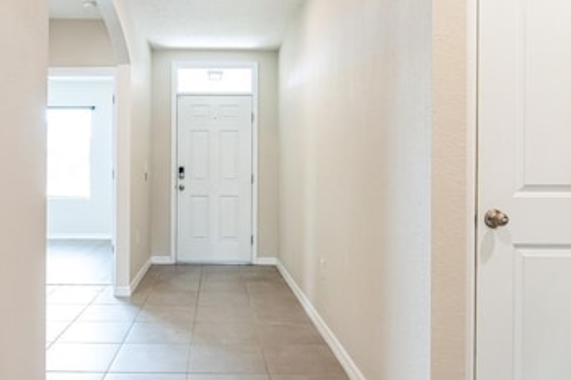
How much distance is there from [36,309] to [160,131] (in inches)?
139

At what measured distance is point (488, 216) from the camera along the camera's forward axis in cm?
176

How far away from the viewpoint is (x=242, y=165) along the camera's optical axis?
5247 millimetres

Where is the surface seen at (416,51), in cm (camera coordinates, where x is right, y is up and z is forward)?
(46, 51, 172)

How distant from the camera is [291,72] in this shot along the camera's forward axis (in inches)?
168

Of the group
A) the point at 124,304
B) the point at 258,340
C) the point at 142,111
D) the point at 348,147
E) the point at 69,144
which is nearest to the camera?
the point at 348,147

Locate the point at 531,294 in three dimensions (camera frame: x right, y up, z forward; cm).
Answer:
(86, -37, 182)

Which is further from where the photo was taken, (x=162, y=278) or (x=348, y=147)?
(x=162, y=278)

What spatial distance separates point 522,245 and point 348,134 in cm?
102

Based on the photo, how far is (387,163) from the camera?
2.00 m

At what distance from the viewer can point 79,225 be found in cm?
680

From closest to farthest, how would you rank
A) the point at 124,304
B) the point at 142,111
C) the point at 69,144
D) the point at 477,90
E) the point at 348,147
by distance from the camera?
the point at 477,90, the point at 348,147, the point at 124,304, the point at 142,111, the point at 69,144

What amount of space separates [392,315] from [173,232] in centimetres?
358

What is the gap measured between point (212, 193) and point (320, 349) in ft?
8.87

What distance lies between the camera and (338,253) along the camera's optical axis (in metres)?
2.78

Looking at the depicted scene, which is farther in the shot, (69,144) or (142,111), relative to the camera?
(69,144)

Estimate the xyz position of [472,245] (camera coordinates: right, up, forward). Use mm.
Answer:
(636, -188, 1735)

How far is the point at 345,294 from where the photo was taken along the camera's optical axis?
8.70ft

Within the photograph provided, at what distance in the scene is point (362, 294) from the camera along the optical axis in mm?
2346

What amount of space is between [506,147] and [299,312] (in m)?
2.28

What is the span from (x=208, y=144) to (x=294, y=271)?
1.83 m

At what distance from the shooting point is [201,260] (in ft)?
17.1

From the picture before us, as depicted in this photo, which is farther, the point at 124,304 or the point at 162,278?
the point at 162,278
